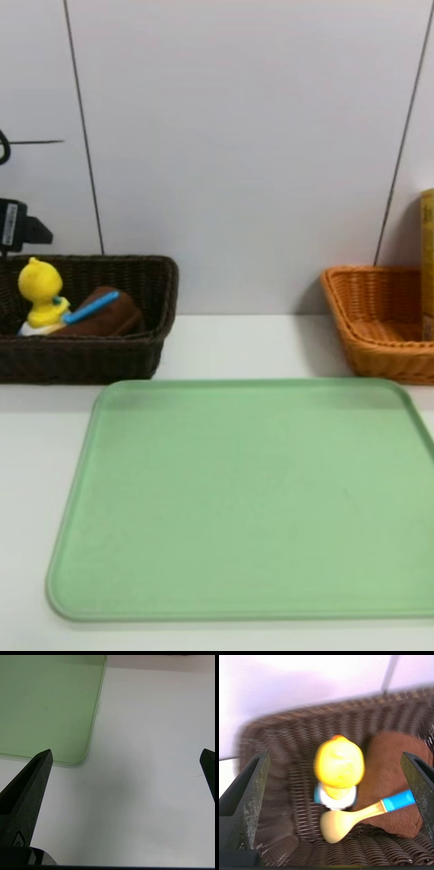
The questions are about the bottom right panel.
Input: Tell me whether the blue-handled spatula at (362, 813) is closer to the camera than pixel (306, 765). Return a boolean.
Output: true
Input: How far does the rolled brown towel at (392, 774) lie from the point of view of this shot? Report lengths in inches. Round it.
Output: 9in
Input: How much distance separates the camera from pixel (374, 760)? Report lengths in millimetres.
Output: 260mm
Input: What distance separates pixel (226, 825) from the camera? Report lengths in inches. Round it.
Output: 3in
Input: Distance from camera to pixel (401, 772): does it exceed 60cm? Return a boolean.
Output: false
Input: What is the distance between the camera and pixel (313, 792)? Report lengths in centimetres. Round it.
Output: 30cm
